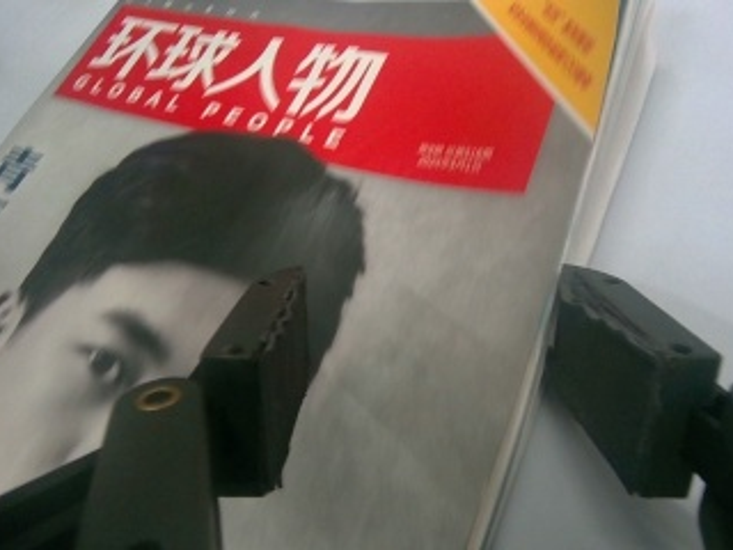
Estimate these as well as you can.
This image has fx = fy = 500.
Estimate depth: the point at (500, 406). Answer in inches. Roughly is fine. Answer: 4 in
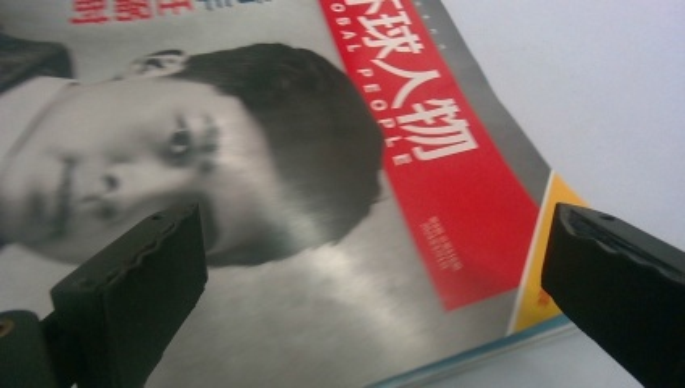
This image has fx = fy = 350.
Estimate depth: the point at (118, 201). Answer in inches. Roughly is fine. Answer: 5 in
